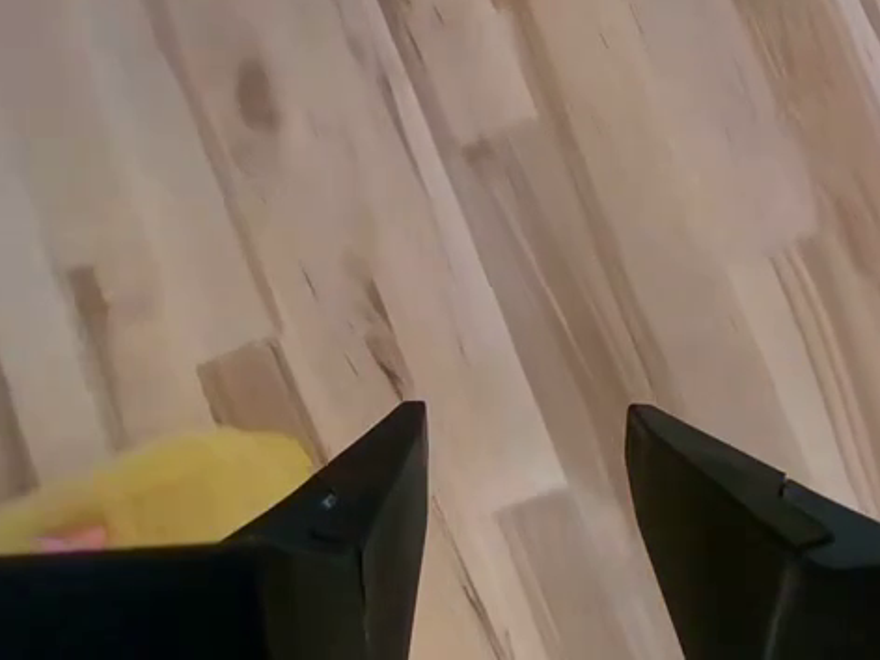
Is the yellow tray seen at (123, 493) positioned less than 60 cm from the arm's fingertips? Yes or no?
yes

